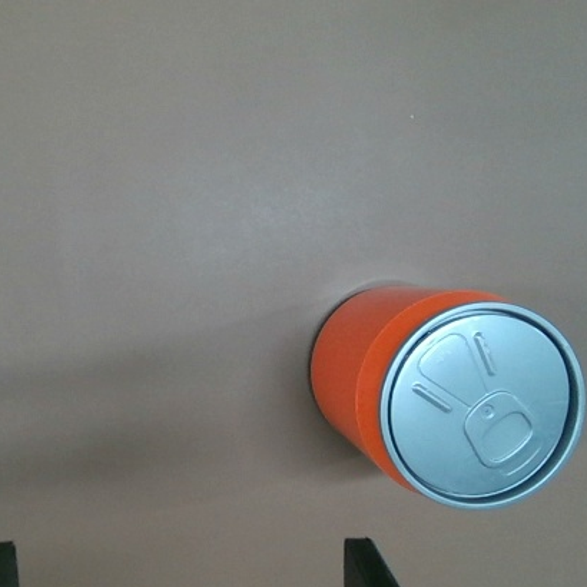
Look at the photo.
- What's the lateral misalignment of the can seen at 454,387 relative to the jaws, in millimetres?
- Approximately 198 mm to the right.
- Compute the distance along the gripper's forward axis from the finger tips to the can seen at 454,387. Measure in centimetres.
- Roughly 26.7 cm ahead of the tips.
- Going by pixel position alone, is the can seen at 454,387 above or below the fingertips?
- In the photo, the can seen at 454,387 is above the fingertips.
